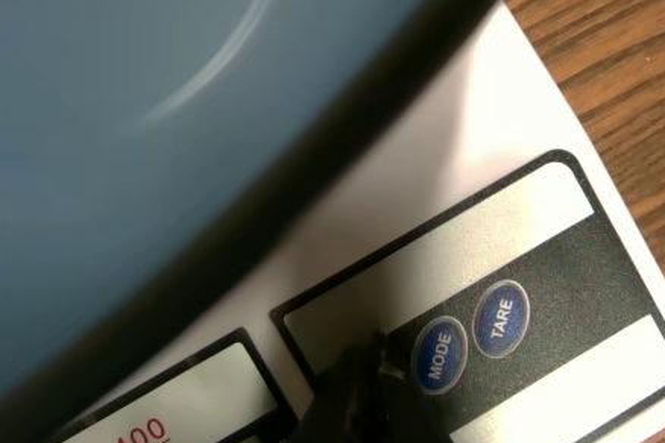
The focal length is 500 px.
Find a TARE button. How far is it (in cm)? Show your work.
Location: (500, 326)
Edges: (491, 357), (510, 281)
Span in pixels = √((510 - 491)² + (357 - 281)²) = 78 px
Physical span ≈ 1.6 cm
Depth = focal length · physical span / span in pixels = 500 · 1.6 / 78 = 10.3 cm
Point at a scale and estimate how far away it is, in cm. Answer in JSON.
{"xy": [469, 251], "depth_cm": 9.8}
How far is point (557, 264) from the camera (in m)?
0.099
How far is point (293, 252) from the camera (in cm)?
9.7
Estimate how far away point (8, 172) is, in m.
0.105
